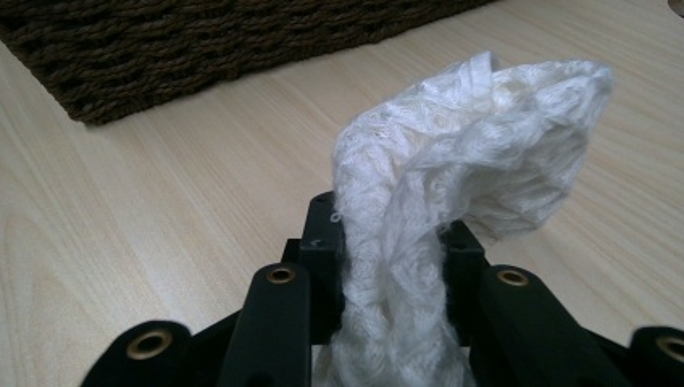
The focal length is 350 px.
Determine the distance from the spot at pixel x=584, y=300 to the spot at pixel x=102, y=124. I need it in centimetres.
26 centimeters
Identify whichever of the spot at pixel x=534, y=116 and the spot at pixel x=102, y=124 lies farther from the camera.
The spot at pixel x=102, y=124
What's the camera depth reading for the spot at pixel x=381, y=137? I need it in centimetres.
9 centimeters
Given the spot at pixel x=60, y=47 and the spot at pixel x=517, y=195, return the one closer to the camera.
The spot at pixel x=517, y=195
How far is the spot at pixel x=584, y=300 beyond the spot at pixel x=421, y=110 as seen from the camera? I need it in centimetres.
6 centimeters
